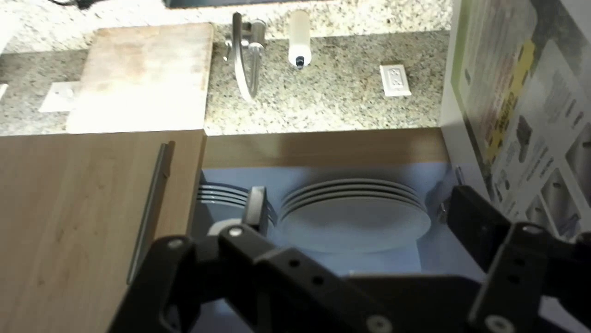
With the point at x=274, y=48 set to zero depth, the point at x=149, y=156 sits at -54.7 cm.
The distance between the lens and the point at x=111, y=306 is 41.7 cm.
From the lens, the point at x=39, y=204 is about 50.0 cm away.
